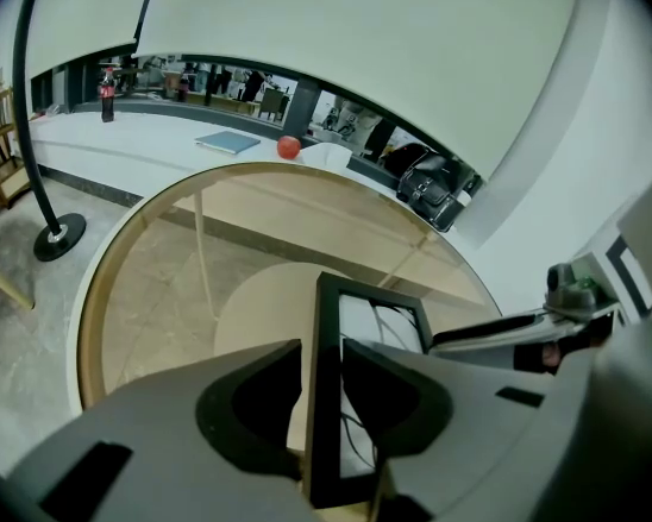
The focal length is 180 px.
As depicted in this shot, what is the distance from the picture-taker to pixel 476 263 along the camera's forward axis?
67.8 centimetres

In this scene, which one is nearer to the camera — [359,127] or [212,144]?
[212,144]

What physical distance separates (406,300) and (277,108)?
4556 millimetres

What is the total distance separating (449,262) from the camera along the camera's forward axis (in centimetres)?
41.1

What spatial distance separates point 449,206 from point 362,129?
134.9 centimetres

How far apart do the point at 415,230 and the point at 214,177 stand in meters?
0.471

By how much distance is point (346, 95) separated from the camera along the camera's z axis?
52.4cm

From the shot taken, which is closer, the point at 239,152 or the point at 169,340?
the point at 169,340

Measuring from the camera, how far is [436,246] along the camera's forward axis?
0.433 meters

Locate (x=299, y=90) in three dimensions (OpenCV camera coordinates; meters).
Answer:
(-0.097, -0.622, 0.501)

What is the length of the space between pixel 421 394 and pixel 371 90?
76.5 cm

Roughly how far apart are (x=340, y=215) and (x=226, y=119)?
2.369 ft

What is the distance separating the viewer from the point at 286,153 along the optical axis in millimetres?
531

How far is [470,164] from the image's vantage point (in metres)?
0.611

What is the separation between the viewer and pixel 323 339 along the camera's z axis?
0.113m

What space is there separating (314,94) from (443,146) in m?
0.558

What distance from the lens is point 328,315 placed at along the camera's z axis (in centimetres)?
12.4

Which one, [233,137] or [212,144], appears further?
[233,137]

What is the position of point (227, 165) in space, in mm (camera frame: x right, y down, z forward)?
(-161, -156, 251)

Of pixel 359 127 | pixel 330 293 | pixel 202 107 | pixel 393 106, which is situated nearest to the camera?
pixel 330 293

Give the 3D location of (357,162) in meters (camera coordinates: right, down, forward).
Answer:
(0.147, -0.457, 0.760)

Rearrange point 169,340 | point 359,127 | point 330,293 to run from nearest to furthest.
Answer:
point 330,293 → point 169,340 → point 359,127

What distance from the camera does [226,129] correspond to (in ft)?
1.964
